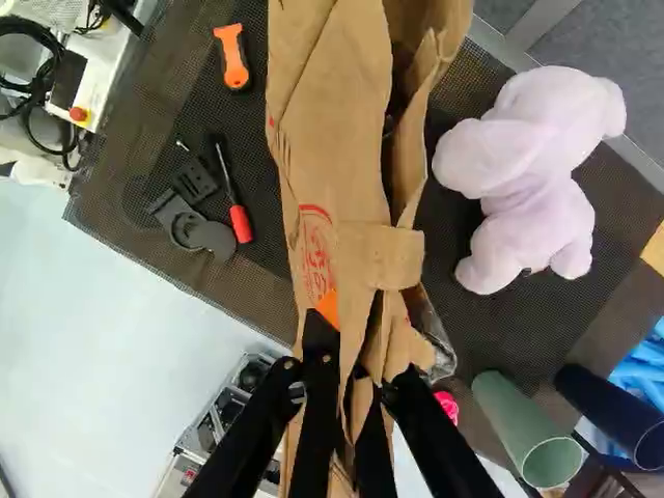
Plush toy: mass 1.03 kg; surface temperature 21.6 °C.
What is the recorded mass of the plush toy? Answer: The recorded mass of the plush toy is 1.03 kg.
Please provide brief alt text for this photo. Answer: Robot gripper holding torn brown paper above a cluttered table
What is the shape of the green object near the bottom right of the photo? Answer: The green object is shaped like a cylinder with an open end.
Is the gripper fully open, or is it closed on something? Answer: Closed on brown paper
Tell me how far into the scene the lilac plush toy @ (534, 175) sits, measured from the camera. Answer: Estimated at 29.9cm.
